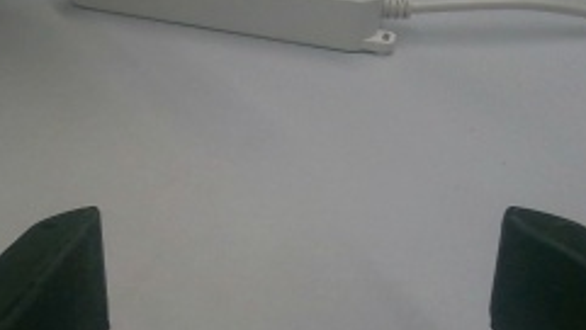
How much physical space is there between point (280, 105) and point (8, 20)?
186 mm

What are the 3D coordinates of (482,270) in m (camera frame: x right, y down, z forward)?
(0.068, 0.038, 0.195)

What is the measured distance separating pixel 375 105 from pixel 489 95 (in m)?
0.064

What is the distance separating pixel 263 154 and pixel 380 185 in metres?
0.052

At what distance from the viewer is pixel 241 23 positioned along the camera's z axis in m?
0.318

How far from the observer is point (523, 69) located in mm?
318

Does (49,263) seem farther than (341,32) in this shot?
No

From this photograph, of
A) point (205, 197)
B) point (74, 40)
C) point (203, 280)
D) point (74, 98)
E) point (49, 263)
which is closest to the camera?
point (49, 263)

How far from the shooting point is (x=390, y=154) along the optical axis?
24.4cm

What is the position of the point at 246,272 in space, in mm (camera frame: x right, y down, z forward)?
(-17, 38, 183)

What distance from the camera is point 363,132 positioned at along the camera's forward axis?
0.255 m

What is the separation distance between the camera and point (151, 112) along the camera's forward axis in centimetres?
25.3

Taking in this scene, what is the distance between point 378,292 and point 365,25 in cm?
17.5

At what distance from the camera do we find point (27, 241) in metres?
0.079

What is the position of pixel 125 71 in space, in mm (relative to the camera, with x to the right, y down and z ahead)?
(-91, -50, 281)

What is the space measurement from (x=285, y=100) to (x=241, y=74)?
0.033m

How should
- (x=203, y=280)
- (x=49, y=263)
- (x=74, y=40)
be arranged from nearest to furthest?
(x=49, y=263) < (x=203, y=280) < (x=74, y=40)

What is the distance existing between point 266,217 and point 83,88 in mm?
128

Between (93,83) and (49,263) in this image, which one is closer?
(49,263)

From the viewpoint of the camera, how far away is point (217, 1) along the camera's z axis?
314 mm

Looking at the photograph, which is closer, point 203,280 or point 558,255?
point 558,255

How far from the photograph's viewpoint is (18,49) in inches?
11.40

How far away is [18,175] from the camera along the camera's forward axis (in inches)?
8.24
